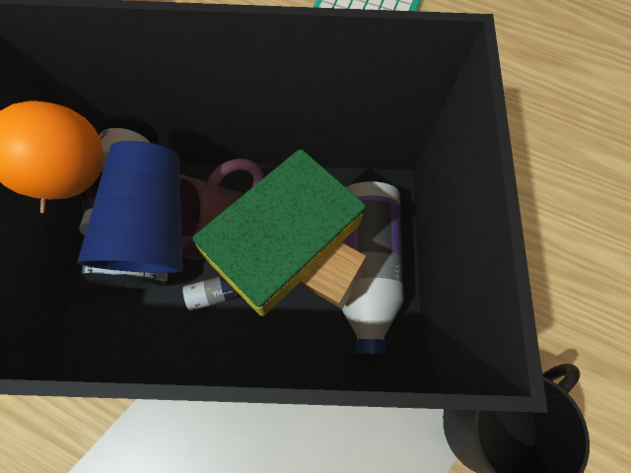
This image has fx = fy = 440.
**Question:** What's the z-distance of the cup located at x=136, y=212 from the camera?
Options: 5.4 cm | 16.4 cm | 9.4 cm | 28.4 cm
**Answer:** 28.4 cm

**Question:** What's the z-distance of the bottle located at x=381, y=268 from the camera?
Options: 10.2 cm | 20.3 cm | 5.2 cm | 40.2 cm
**Answer:** 40.2 cm

**Question:** What's the z-distance of pixel x=584, y=460 from the camera?
Options: 33.5 cm | 71.2 cm | 151.3 cm
**Answer:** 33.5 cm

**Question:** What's the z-distance of the battery located at x=208, y=293 from the camera?
Options: 43.0 cm | 22.4 cm
**Answer:** 43.0 cm

